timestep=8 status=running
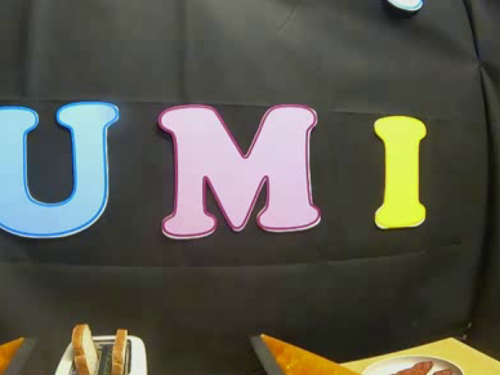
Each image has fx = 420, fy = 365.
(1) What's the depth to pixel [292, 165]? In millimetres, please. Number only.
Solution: 888
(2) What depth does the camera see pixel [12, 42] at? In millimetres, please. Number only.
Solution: 720
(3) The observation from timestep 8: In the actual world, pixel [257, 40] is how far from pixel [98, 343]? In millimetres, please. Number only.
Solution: 782
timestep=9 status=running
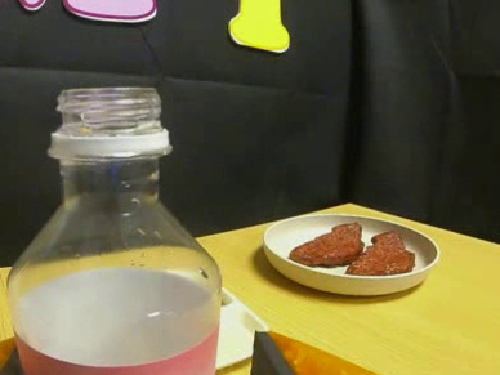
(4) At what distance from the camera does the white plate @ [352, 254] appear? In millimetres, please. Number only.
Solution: 459
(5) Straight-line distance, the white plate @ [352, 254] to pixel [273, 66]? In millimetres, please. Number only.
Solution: 452
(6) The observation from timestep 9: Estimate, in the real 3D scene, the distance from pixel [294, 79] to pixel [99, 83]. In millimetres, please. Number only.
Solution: 424
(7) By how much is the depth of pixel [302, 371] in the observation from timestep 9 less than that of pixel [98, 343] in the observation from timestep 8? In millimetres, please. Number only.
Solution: 553
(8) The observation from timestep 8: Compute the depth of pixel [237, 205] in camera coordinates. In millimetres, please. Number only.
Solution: 842
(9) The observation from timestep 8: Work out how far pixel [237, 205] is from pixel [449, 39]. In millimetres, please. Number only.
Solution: 877
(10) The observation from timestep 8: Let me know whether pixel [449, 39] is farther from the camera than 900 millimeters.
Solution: Yes.
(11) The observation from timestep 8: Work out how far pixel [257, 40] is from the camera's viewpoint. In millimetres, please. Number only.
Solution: 892
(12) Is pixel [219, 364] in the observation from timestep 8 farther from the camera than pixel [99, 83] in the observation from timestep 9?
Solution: Yes.
